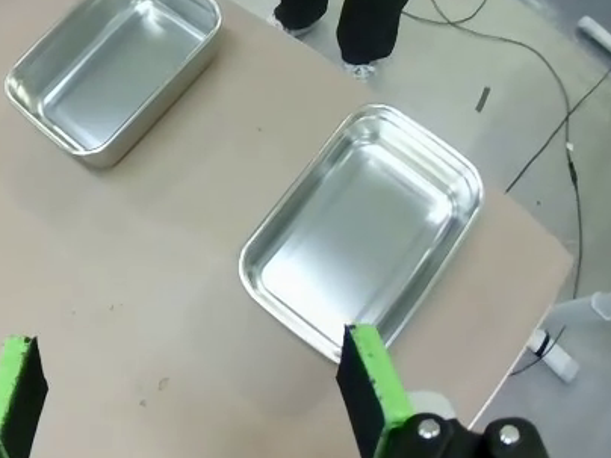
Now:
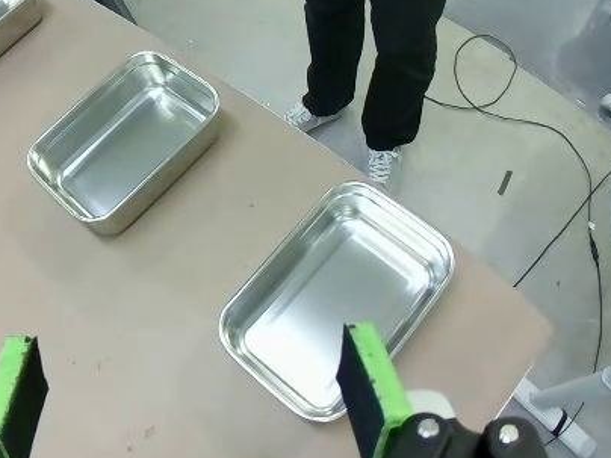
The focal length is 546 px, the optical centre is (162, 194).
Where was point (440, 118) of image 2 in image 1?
[415, 32]
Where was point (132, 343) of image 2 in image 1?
[137, 287]
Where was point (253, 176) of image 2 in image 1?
[258, 96]
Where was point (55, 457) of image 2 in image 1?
[61, 418]
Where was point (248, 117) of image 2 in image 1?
[252, 32]
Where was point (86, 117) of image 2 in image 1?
[69, 36]
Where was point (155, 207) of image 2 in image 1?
[151, 134]
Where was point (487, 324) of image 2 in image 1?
[511, 256]
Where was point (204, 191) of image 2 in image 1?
[206, 114]
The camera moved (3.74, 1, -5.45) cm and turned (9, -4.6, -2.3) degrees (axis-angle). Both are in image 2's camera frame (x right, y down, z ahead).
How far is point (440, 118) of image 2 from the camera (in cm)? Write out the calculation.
Same point in image 1: (415, 32)
Lens distortion: too large to triangulate
Estimated depth ~ 146.1 cm
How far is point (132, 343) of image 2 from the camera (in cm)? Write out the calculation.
Same point in image 1: (137, 287)
Lens distortion: small
Without the rotation = (137, 287) rotated by (-9, 4.6, 2.3) degrees = (175, 378)
Disparity in x = 175 - 132 = 43 px
Pixels from centre = 175 - 162 = 13 px
Depth = (focal length * move right - pixels from centre * move ahead) / disparity = (546 * 3.74 - 13 * (-5.45)) / 43 = (2042.04 - (-70.85)) / 43 = 2112.89 / 43 = 49.1 cm
